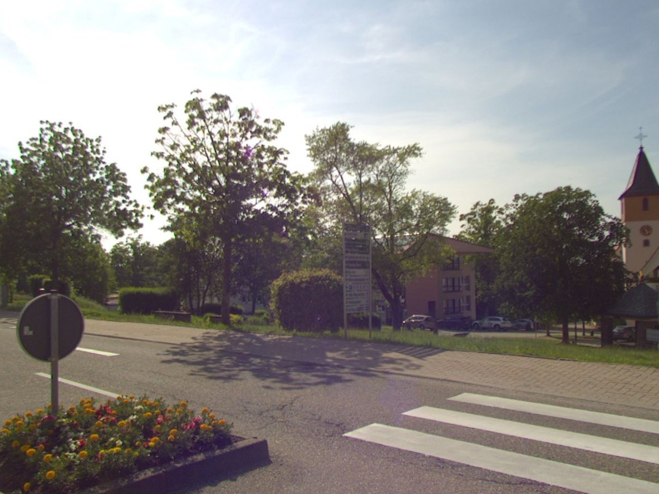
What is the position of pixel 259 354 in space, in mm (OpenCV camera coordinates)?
(-1461, 2184, 11459)

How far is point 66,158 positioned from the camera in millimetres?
36986

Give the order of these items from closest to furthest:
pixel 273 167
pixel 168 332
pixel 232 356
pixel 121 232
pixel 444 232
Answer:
pixel 232 356, pixel 273 167, pixel 168 332, pixel 121 232, pixel 444 232

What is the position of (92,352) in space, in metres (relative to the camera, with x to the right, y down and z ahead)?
(-5.32, 2.29, 12.08)

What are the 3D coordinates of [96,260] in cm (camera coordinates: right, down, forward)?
(-1501, 82, 3486)

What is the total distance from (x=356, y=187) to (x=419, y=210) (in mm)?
7033

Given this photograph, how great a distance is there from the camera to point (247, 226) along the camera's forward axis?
1432cm

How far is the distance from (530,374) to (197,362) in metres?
5.91

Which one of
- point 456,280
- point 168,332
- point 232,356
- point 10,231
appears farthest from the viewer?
point 456,280

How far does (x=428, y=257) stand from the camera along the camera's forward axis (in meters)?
48.7

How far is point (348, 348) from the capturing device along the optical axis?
11.6 metres

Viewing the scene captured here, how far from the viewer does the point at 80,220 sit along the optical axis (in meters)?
33.6

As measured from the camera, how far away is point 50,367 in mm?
9732

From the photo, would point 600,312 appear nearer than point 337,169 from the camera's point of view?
Yes

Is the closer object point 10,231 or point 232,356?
point 232,356

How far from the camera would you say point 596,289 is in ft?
124

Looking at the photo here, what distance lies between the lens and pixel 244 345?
41.6ft

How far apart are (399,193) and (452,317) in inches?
1328

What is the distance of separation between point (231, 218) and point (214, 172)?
2.56 m

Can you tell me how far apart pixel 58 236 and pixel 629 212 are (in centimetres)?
7551

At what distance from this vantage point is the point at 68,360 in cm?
1055

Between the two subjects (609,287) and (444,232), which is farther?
(444,232)

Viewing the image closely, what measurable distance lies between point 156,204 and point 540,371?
983cm
